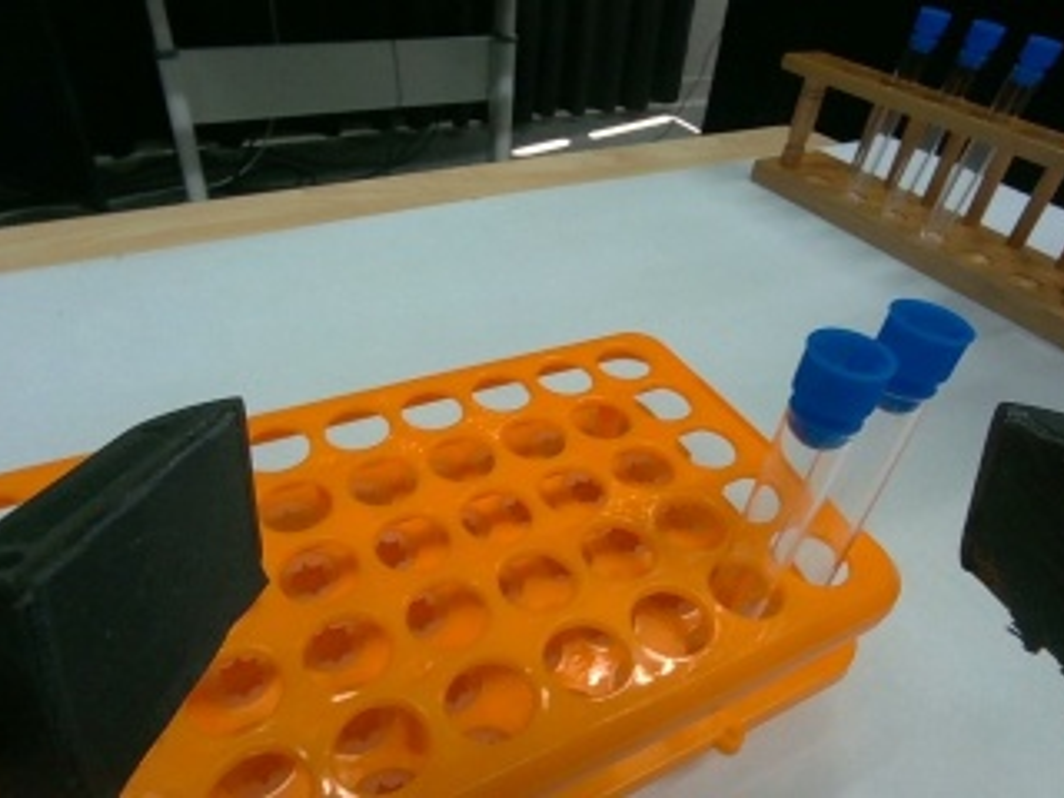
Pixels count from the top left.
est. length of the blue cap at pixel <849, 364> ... 1 inch
